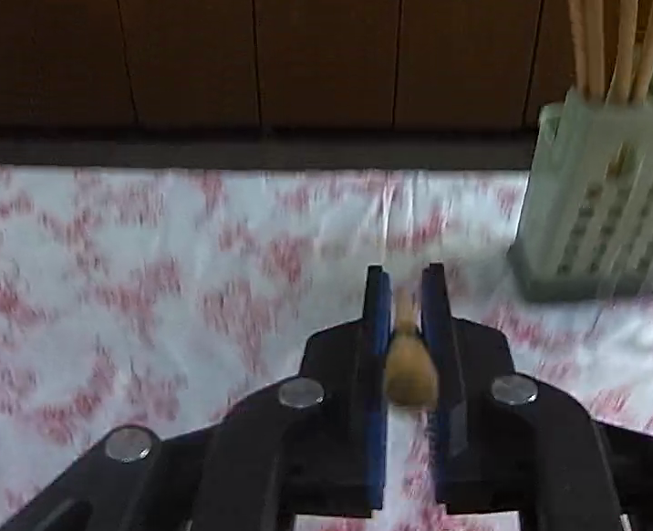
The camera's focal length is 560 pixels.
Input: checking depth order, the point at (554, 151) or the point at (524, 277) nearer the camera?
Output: the point at (554, 151)
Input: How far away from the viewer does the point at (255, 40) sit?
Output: 54.5 inches
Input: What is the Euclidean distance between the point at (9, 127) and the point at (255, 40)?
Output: 36.4 inches
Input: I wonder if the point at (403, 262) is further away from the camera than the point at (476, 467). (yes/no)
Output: yes
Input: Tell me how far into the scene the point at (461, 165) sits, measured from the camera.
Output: 59.4 inches
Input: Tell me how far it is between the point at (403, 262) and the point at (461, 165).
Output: 48.2 inches
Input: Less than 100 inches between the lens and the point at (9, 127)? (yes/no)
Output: yes
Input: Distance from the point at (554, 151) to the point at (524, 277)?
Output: 3.6 inches
